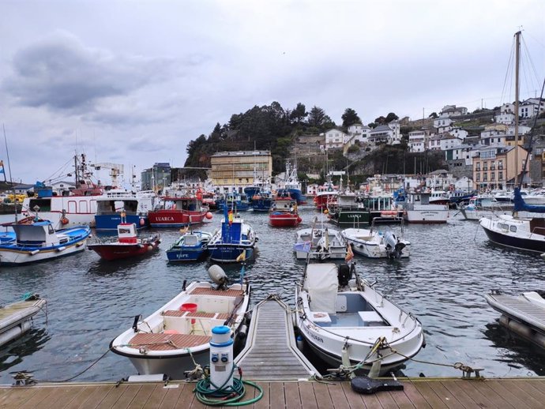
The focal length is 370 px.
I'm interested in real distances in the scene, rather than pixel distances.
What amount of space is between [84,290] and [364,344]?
14.9m

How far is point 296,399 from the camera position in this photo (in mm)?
5855

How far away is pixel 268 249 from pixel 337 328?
20.0 m

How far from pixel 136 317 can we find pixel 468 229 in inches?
1558

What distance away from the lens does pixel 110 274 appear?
2138 cm

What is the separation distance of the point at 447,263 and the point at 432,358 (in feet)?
47.1

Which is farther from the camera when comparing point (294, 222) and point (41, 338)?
point (294, 222)

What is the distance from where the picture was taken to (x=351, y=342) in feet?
26.8

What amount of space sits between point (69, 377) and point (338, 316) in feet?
25.0

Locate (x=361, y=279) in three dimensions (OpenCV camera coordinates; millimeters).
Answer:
(3184, 2703, 13172)

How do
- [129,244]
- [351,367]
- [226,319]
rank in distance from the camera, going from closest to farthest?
[351,367] < [226,319] < [129,244]

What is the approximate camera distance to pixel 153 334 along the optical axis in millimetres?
8953

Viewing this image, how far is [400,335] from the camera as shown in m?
8.55

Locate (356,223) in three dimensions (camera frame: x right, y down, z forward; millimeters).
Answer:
(10398, 2392, 45438)

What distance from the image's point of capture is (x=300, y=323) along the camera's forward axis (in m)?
10.2

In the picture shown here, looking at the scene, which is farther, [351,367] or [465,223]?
[465,223]

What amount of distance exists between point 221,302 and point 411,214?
1535 inches

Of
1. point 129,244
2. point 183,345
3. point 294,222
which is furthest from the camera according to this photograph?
point 294,222

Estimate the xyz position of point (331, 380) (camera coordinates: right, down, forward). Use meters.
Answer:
(1.06, 3.17, 6.62)

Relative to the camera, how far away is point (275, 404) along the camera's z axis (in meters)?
5.73

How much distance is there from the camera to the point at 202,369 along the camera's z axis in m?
6.73

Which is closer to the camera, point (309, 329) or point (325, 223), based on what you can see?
point (309, 329)

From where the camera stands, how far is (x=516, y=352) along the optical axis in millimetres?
10609
